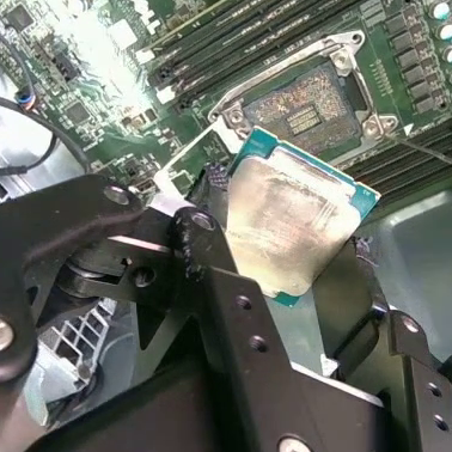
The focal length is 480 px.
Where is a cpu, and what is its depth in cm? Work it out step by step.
Location: (292, 218)
Edges: (226, 188), (336, 251)
Span in the image = √((336 - 226)² + (251 - 188)²) = 127 px
Physical span ≈ 3.9 cm
Distance = focal length × physical span / span in the image = 480 × 3.9 / 127 = 14.7 cm
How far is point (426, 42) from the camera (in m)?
0.27
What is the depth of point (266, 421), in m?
0.07
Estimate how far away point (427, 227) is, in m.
0.31
